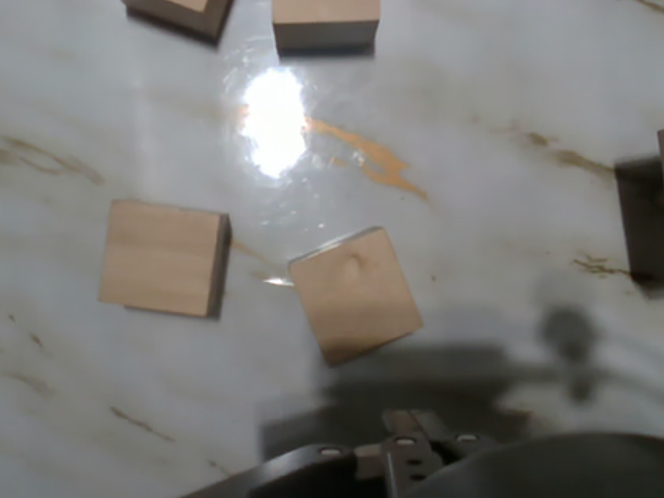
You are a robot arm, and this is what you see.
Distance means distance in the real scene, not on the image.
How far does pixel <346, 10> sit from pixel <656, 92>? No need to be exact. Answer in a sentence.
The 3D distance between pixel <656, 92> and pixel <346, 10> comes to 7 inches.
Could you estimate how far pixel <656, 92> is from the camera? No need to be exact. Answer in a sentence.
Pixel <656, 92> lies at roughly 15 inches from the camera.
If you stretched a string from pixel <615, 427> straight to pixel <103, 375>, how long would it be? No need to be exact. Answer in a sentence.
Pixel <615, 427> and pixel <103, 375> are 11 inches apart.
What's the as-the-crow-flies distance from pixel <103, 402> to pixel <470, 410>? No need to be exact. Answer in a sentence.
Pixel <470, 410> lies at a distance from pixel <103, 402> of about 8 inches.
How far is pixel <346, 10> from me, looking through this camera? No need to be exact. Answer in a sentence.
Relative to the camera, pixel <346, 10> sits at a depth of 13 inches.
